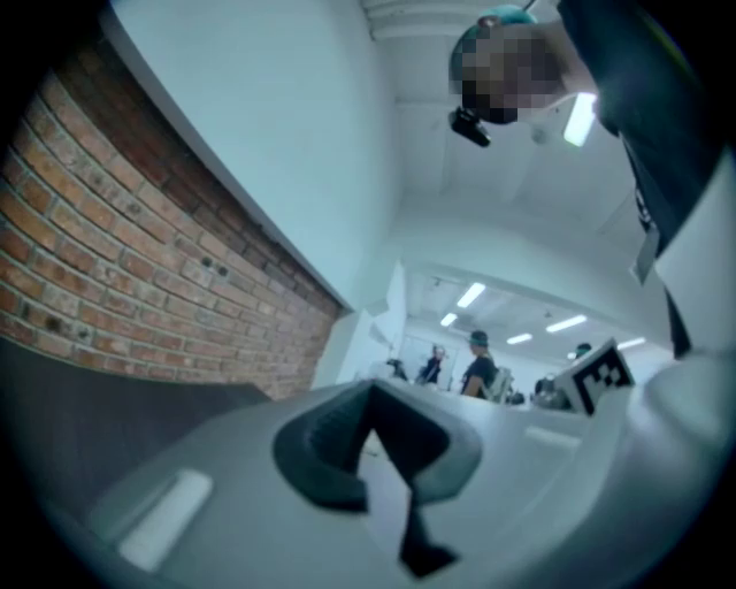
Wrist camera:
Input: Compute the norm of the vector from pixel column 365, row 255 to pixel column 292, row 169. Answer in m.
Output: 0.906
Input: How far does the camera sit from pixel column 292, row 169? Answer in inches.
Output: 20.7
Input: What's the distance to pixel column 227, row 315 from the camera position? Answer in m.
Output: 0.564
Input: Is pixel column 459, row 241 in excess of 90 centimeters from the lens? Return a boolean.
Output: true
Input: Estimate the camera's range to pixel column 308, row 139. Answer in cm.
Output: 52.8
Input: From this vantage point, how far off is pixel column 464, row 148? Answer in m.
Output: 1.408
